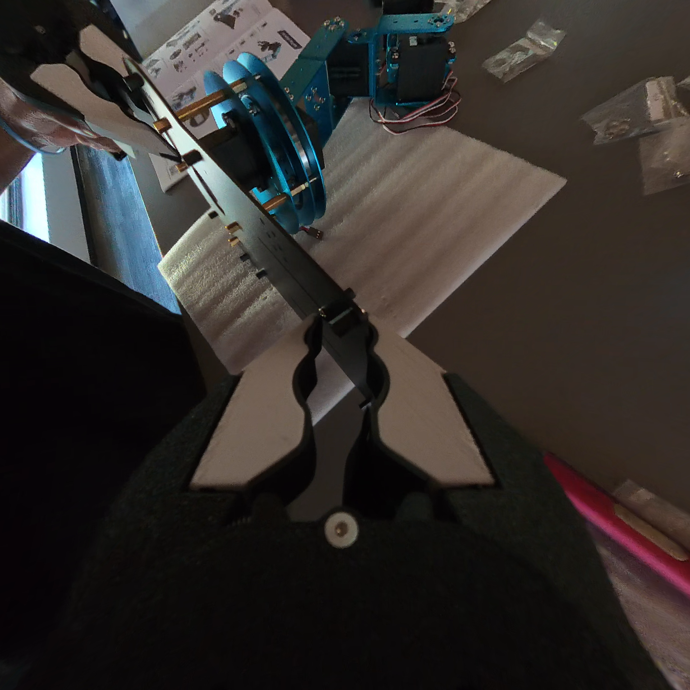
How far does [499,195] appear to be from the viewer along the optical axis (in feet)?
0.797

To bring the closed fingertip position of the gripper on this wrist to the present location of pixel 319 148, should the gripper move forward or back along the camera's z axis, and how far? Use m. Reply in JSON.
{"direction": "forward", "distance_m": 0.068}

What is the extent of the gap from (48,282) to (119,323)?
0.059m

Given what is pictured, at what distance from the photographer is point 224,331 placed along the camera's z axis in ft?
0.934

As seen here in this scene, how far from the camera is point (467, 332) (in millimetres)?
218

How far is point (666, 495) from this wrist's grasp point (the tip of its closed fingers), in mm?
203

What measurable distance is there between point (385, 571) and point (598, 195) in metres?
0.295

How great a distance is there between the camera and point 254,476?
64mm

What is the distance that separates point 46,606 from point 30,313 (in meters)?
0.197

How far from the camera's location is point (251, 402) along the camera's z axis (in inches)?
3.28

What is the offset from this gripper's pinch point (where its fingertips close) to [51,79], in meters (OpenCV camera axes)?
(-0.215, -0.180, 0.061)

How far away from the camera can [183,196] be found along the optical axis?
1.247ft

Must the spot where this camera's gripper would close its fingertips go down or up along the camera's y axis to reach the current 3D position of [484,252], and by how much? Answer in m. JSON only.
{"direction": "up", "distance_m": 0.059}

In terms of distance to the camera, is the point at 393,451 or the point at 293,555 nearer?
the point at 293,555

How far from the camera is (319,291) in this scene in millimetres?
128

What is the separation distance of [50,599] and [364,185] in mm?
374

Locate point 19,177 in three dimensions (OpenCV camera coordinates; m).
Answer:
(-2.694, -1.385, 2.396)

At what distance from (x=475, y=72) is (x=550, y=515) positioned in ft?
1.308

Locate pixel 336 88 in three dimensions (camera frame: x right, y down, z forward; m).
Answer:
(-0.009, -0.252, 0.284)

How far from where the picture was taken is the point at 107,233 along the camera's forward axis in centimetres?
233.7

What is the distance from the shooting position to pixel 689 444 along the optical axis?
0.163 metres

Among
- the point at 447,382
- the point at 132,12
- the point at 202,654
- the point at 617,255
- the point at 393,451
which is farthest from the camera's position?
the point at 132,12

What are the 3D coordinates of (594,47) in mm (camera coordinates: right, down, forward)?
(225, -268, 261)

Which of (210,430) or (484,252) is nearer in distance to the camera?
(210,430)

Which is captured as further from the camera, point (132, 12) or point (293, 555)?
point (132, 12)

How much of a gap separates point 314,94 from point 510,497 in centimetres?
30.6

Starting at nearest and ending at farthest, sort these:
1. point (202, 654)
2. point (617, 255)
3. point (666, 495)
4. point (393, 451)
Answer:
point (202, 654), point (393, 451), point (666, 495), point (617, 255)
